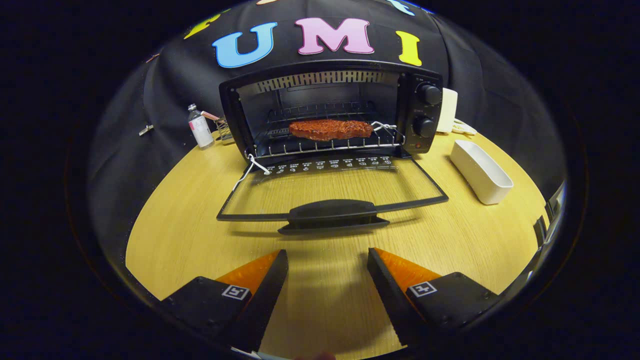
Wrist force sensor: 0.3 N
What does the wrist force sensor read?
The wrist force sensor reads 0.3 N.
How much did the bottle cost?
Can't tell from the photo.
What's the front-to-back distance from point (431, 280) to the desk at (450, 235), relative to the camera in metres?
0.08
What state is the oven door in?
The oven door is open, folded down toward the gripper.
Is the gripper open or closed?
It's open.
